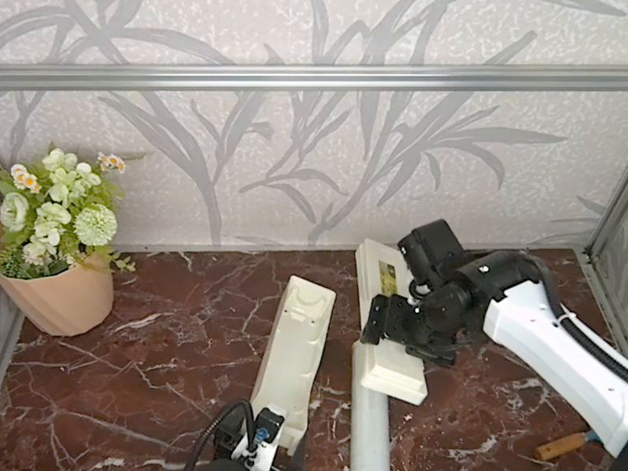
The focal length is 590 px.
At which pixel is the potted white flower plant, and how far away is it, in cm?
(49, 240), 87.9 cm
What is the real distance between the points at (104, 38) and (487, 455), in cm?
89.9
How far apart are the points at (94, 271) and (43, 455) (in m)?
0.307
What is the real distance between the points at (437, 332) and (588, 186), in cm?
66.0
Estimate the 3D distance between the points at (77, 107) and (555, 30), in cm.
79.6
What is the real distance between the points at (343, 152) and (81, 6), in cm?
49.7
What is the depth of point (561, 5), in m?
0.897
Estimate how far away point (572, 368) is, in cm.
52.9
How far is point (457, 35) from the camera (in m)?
0.939
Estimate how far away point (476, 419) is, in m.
0.990
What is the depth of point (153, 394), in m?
1.018
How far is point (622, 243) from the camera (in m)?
1.191
